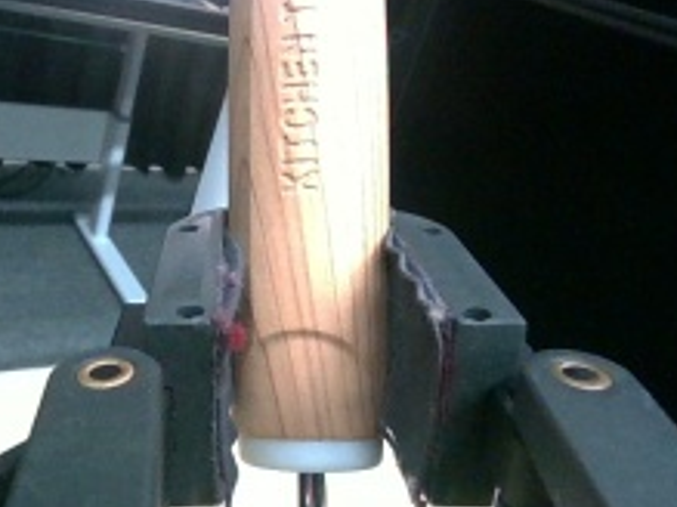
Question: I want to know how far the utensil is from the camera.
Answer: 3.7 inches

